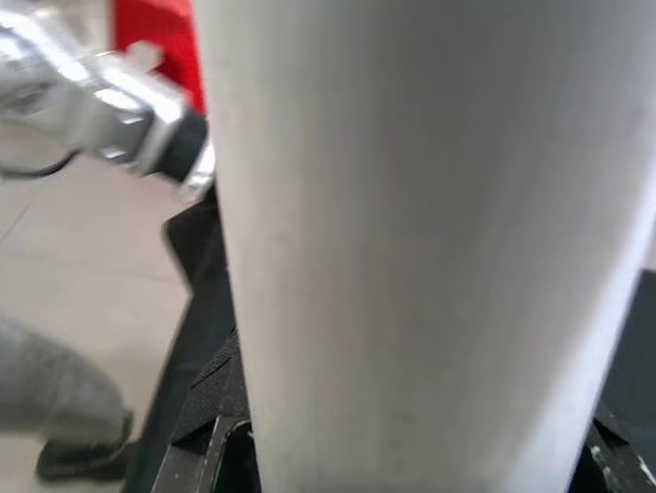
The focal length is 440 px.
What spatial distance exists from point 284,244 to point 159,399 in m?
0.204

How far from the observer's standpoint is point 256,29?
4.2cm

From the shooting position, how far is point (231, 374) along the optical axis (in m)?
0.072

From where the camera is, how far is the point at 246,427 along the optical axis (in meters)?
0.065

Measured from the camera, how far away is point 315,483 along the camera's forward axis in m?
0.061

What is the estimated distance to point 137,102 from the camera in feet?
0.866

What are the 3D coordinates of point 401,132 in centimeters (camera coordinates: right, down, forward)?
(0.7, -1.1, 4.2)

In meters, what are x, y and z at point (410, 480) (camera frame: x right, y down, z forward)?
(0.011, 0.032, 0.059)

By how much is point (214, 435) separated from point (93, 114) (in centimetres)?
25.3

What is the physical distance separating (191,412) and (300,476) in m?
0.020

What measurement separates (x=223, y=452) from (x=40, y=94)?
266 mm

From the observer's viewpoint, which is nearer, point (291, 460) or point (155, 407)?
point (291, 460)

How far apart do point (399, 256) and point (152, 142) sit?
26.8 cm

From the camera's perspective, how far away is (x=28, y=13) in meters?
0.237

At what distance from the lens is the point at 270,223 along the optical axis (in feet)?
0.164

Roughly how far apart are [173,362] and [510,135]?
9.07 inches

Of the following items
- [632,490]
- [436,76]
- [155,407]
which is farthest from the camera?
[155,407]

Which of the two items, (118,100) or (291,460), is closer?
(291,460)

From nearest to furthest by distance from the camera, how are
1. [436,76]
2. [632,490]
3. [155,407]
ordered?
[436,76]
[632,490]
[155,407]

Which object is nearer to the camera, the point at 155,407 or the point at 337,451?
the point at 337,451

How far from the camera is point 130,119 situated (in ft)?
0.867

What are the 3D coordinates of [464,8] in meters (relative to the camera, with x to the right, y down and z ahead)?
(0.012, -0.021, 0.037)

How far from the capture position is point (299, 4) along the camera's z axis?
40 mm
